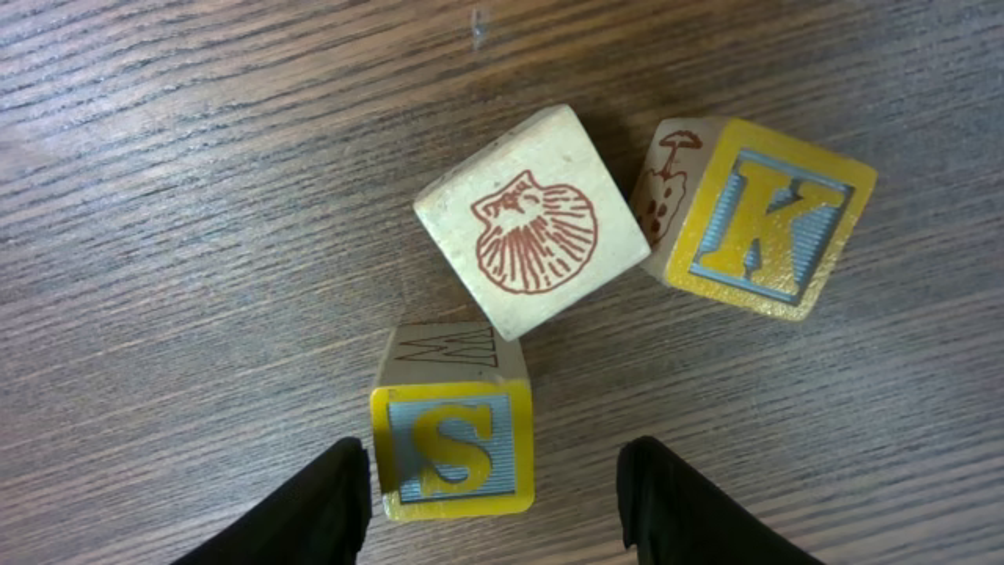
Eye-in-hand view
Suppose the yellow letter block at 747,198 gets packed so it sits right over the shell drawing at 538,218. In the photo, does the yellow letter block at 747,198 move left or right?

Left

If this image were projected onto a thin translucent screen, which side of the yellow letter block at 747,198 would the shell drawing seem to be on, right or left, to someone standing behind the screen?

Right

